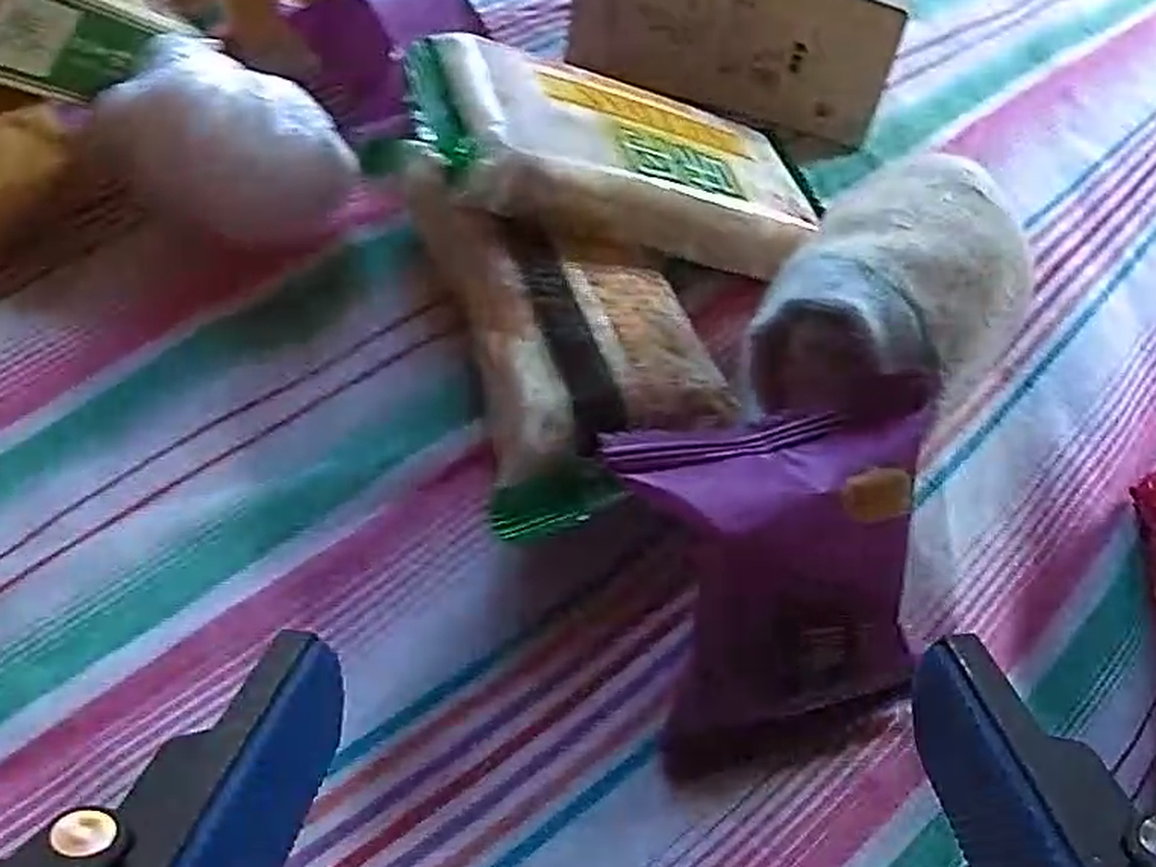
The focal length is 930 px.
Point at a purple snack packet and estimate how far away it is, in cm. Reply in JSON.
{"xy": [797, 511], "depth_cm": 14.7}
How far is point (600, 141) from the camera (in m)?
0.193
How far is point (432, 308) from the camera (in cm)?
21.2
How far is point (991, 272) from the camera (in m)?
0.173
